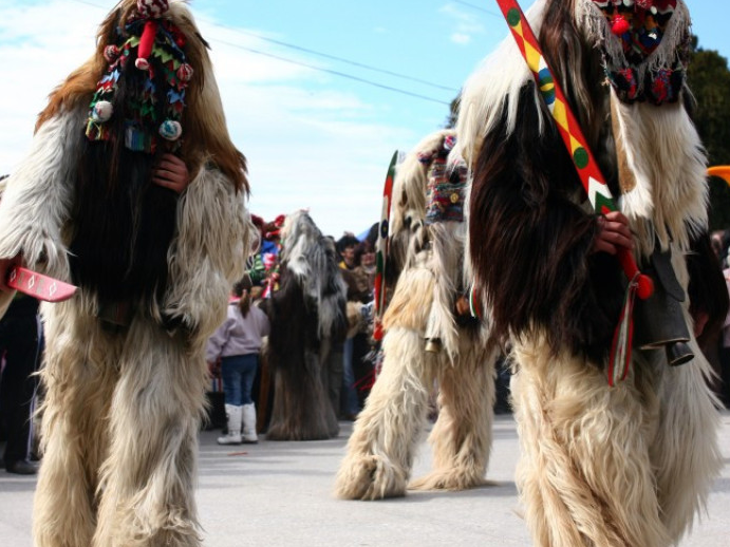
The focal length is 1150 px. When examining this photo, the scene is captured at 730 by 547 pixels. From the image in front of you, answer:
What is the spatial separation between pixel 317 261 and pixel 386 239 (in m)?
4.03

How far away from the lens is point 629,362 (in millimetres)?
3631

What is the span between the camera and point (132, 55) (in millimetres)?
4684

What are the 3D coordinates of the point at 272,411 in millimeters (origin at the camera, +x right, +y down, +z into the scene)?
(-1039, 1541, 12871)

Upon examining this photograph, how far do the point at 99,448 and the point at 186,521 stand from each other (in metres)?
0.52

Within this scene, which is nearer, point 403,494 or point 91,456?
point 91,456

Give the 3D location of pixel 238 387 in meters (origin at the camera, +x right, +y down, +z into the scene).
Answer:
(-1.28, 1.15, 11.60)

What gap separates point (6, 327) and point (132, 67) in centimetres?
459

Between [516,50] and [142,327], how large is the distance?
5.98 feet

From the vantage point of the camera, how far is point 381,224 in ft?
25.5

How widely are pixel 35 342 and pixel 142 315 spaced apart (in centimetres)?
460

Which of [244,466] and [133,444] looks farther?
[244,466]

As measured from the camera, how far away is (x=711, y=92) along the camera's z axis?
111 feet

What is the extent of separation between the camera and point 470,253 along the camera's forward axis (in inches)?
155

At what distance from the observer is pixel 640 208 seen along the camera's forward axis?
3.71 m

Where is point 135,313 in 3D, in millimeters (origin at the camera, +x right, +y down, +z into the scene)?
(-922, 160, 4612)

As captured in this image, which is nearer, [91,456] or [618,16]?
[618,16]

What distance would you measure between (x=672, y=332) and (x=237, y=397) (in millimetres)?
8287

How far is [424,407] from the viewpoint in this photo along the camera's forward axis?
711 centimetres

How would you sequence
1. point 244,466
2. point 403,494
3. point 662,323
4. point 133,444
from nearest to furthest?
point 662,323 < point 133,444 < point 403,494 < point 244,466

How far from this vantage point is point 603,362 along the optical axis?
3766 mm

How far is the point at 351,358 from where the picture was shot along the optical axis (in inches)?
547

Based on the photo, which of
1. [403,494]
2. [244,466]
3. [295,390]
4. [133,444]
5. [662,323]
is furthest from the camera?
[295,390]
